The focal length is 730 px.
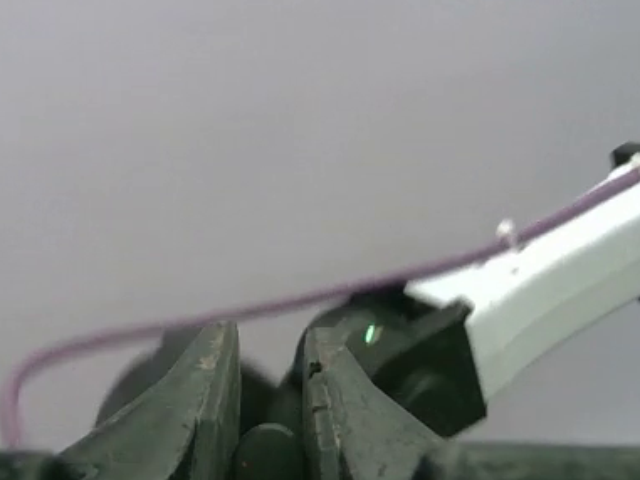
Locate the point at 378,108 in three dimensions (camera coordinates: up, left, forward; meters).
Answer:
(0.131, -0.057, 0.731)

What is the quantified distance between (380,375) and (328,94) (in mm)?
461

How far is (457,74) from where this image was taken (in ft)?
2.368

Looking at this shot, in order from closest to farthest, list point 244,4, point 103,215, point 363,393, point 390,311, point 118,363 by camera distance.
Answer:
1. point 363,393
2. point 390,311
3. point 244,4
4. point 103,215
5. point 118,363

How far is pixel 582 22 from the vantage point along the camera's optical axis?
27.87 inches

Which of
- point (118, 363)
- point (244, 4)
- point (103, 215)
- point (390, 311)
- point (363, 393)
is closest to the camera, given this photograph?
point (363, 393)

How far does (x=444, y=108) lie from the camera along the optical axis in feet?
2.398

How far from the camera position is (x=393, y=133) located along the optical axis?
2.421ft

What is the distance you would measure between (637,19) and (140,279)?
1.846ft

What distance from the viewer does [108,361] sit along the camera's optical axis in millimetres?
810

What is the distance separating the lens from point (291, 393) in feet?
1.015

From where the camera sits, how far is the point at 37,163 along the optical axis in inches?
29.29

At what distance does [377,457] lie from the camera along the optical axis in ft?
0.259

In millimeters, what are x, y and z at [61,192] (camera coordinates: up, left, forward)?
(50, 274, 753)

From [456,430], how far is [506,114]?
18.53 inches

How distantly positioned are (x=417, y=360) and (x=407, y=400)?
0.060ft

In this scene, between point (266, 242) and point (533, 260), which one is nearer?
point (533, 260)

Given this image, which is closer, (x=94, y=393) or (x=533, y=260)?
(x=533, y=260)

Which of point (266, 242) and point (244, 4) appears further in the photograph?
point (266, 242)

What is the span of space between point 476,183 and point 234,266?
26.6 centimetres

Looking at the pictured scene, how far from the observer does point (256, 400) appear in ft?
0.969

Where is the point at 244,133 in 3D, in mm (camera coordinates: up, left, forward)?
(108, 78, 737)

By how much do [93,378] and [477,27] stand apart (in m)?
0.559
